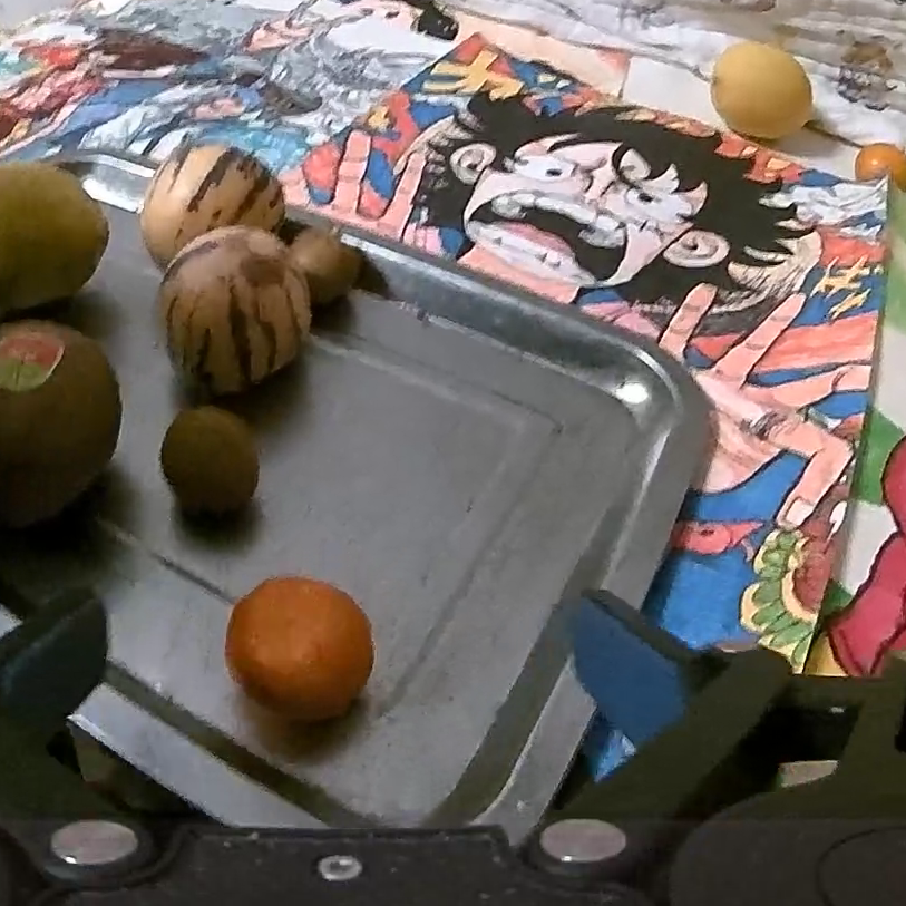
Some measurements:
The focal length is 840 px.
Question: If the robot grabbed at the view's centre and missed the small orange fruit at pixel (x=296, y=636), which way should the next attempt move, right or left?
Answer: left

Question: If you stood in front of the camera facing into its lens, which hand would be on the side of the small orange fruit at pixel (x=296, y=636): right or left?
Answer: right

